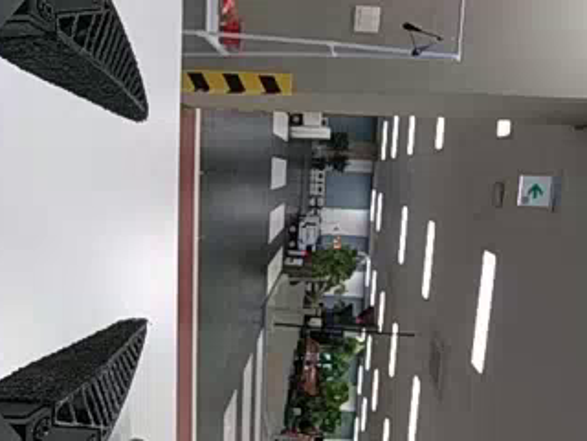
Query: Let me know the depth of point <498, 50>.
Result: 189.3 centimetres.
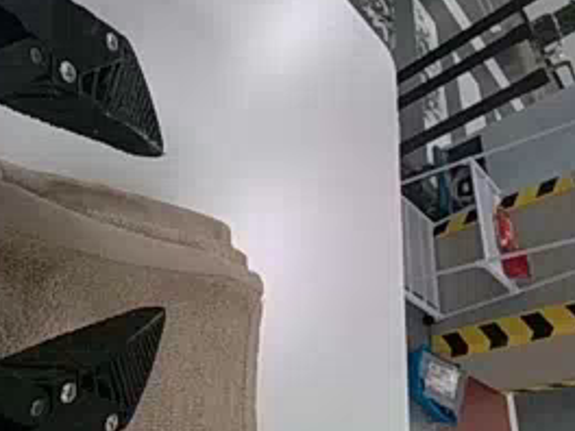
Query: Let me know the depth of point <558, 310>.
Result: 178.9 centimetres.
